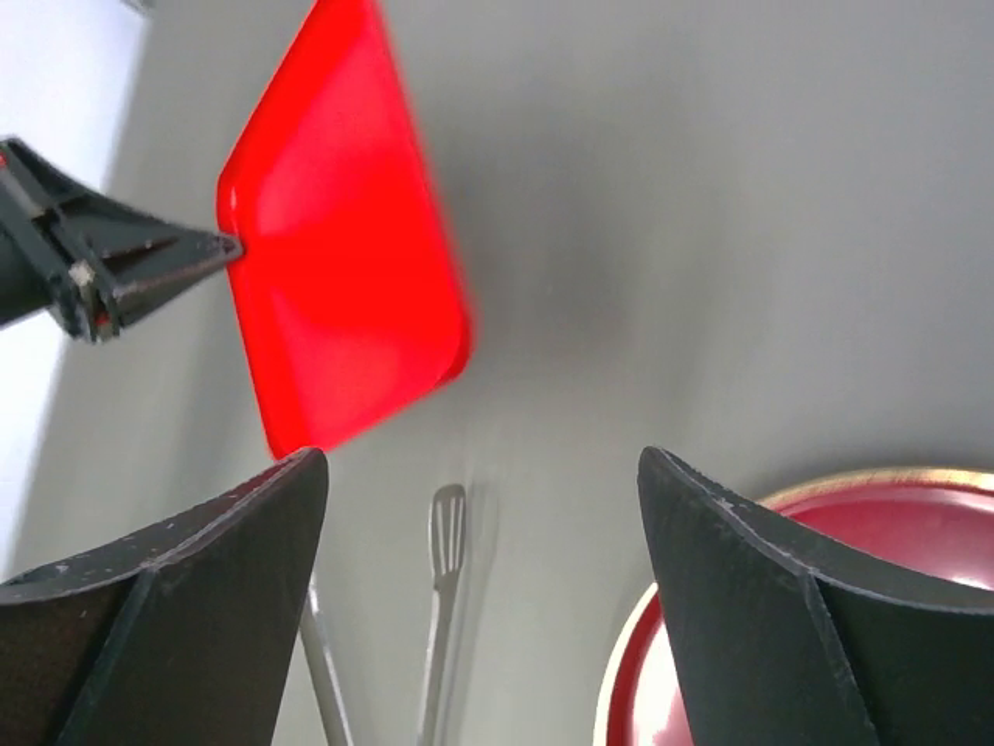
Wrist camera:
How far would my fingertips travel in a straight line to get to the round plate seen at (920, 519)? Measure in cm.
25.0 cm.

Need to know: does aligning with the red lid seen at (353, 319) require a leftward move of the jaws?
Yep.

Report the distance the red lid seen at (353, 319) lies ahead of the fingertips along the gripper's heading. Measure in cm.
12.6 cm.

